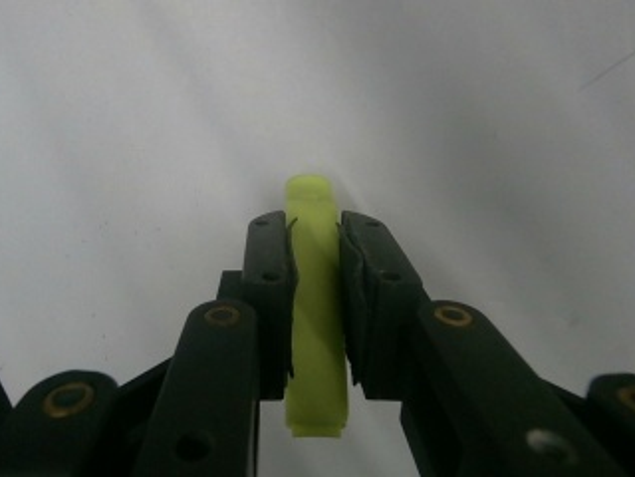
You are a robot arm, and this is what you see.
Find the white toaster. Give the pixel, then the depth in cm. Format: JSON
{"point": null, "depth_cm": null}
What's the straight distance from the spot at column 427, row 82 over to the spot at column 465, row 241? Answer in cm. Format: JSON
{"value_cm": 5.2}
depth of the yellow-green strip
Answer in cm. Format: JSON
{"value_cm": 9.4}
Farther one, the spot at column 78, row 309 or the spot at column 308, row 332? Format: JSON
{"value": "spot at column 78, row 309"}
